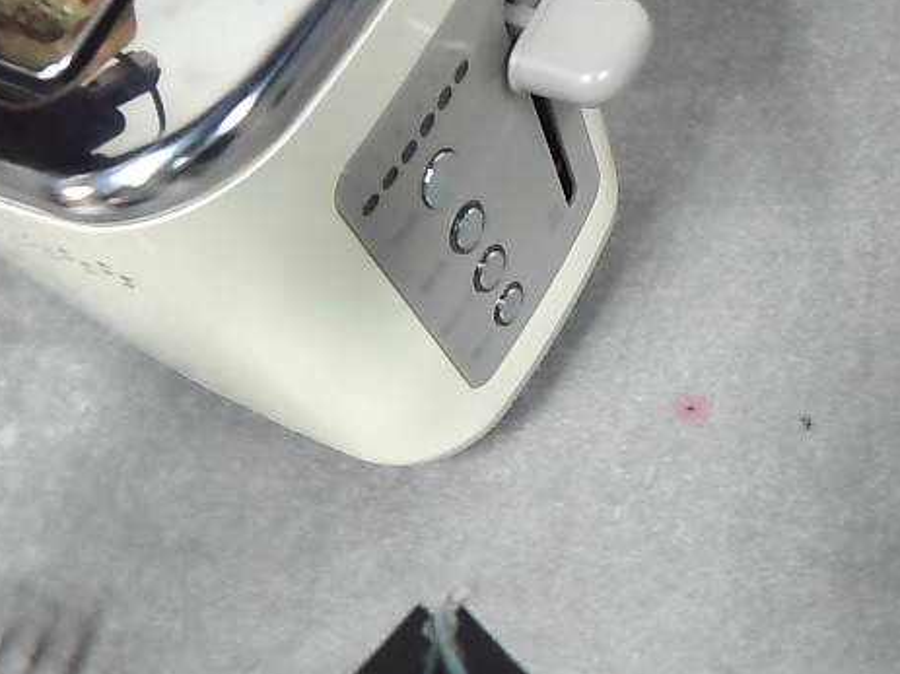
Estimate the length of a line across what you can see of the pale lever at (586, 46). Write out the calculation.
Real size ≈ 2.9 cm
Edges: (521, 32), (644, 59)
Size in the image = √((644 - 521)² + (59 - 32)²) = 126 px
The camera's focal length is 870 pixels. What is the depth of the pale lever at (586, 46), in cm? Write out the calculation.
Distance = focal length × real size / size in the image = 870 × 2.9 / 126 = 20.0 cm
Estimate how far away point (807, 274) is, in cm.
30.7
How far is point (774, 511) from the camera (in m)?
0.285
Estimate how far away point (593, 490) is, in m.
0.307
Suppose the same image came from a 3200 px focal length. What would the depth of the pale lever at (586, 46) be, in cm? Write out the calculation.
Distance = focal length × real size / size in the image = 3200 × 2.9 / 126 = 73.7 cm
